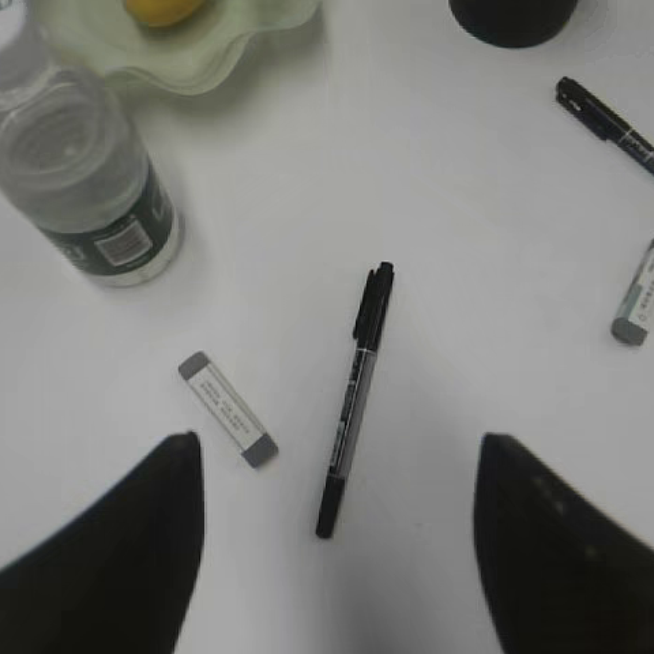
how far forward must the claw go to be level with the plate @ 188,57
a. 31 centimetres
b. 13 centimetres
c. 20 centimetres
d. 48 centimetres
a. 31 centimetres
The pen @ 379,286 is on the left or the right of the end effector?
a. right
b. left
a. right
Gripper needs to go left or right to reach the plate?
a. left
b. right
a. left
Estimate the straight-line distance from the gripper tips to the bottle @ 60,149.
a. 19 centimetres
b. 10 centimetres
a. 19 centimetres
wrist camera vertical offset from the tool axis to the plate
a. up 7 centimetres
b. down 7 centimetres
a. up 7 centimetres
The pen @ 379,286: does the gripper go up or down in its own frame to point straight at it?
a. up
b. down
b. down
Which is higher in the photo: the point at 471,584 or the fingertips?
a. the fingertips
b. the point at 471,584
a. the fingertips
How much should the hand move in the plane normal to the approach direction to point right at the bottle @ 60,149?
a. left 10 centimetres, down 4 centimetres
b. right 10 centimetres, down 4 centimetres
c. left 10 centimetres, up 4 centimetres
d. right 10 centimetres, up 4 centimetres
c. left 10 centimetres, up 4 centimetres
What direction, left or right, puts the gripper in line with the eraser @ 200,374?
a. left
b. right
a. left
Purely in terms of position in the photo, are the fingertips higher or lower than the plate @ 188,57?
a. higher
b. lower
b. lower
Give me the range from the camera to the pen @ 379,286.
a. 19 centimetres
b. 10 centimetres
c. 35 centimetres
c. 35 centimetres
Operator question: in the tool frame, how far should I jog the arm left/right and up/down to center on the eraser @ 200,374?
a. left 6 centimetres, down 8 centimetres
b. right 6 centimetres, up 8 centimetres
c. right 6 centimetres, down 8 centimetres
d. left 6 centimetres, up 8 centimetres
a. left 6 centimetres, down 8 centimetres
